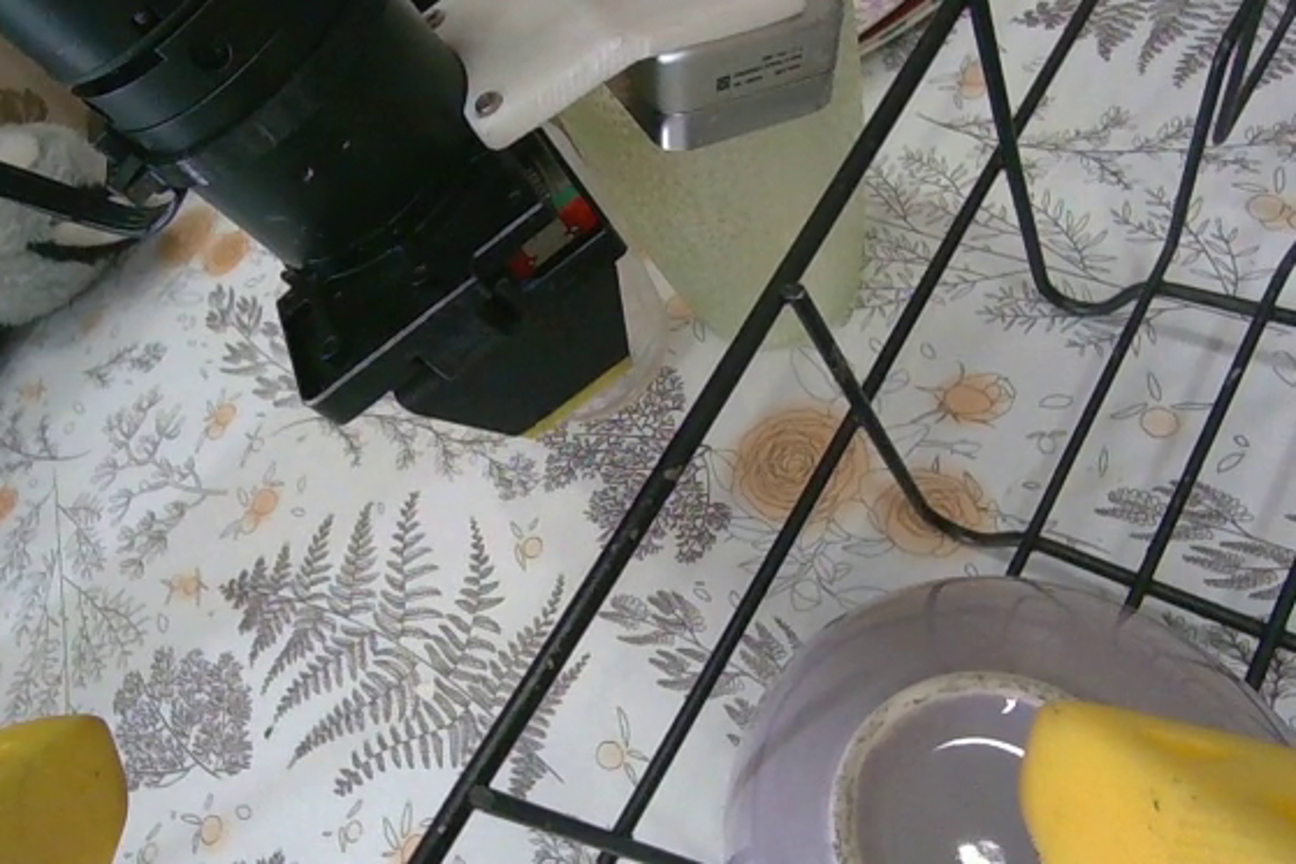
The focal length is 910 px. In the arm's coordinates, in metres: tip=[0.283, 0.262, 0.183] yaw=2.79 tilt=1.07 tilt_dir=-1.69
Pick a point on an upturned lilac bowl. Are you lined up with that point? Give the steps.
Upturned lilac bowl: at (903, 784)
Spot straight below the gripper: (763, 857)
Offset right in the picture ~ 0.027 m
Offset up in the picture ~ 0.009 m
Picture right, in the arm's axes = (cos(yaw), sin(yaw)) = (cos(2.79), sin(2.79)) = (-0.939, 0.344)
Picture up, in the arm's axes = (-sin(yaw), cos(yaw)) = (-0.344, -0.939)
Move = offset right * picture right + offset up * picture up = 0.027 * (-0.939, 0.344) + 0.009 * (-0.344, -0.939) = (-0.028, 0.001) m
New position = tip + move = (0.283, 0.262) + (-0.028, 0.001) = (0.255, 0.263) m
Distance to move = sqrt((-0.028)**2 + 0.001**2) = 0.028 m
Lined up (within 0.02 m)? 0.028 >= 0.02, so no
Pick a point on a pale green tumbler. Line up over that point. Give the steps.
Pale green tumbler: at (740, 228)
Spot straight below the gripper: (763, 857)
Offset right in the picture ~ 0.015 m (measured parallel to the ground, though from here the point appears left of the landing spot)
Offset up in the picture ~ 0.153 m
Picture right, in the arm's axes = (cos(yaw), sin(yaw)) = (cos(2.79), sin(2.79)) = (-0.939, 0.344)
Picture up, in the arm's axes = (-sin(yaw), cos(yaw)) = (-0.344, -0.939)
Move = offset right * picture right + offset up * picture up = 0.015 * (-0.939, 0.344) + 0.153 * (-0.344, -0.939) = (-0.067, -0.139) m
New position = tip + move = (0.283, 0.262) + (-0.067, -0.139) = (0.216, 0.123) m
Distance to move = sqrt((-0.067)**2 + (-0.139)**2) = 0.154 m
Already lined up (within 0.02 m)? 0.154 >= 0.02, so no
